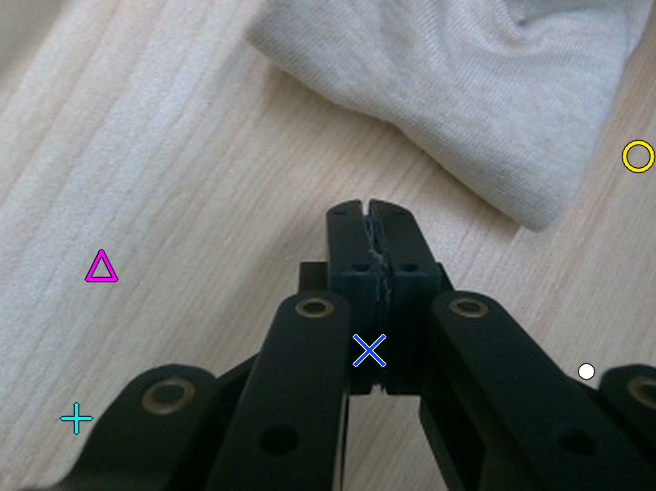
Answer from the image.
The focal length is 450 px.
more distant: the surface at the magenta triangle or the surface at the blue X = surface at the magenta triangle
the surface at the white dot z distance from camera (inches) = 5
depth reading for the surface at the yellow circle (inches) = 5
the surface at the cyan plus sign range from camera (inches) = 4
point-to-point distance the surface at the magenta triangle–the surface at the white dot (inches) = 5
